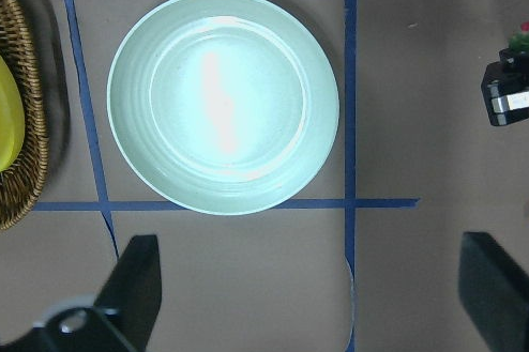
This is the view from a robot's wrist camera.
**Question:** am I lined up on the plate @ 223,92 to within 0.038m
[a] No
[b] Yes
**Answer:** a

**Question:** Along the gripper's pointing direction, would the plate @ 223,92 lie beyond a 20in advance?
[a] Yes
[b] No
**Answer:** b

